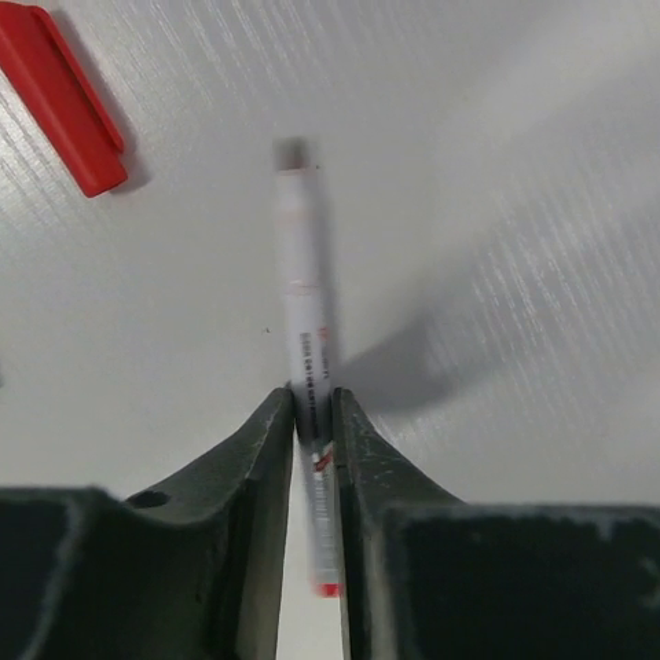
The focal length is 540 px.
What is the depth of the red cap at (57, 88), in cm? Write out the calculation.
Real size ≈ 1.4 cm
Edge pixels: (27, 108), (82, 72)
Apparent size = √((82 − 27)² + (108 − 72)²) = 66 px
Depth = focal length × real size / apparent size = 540 × 1.4 / 66 = 11.5 cm
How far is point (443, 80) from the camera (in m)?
0.118
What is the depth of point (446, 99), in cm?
12.0
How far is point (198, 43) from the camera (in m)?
0.116
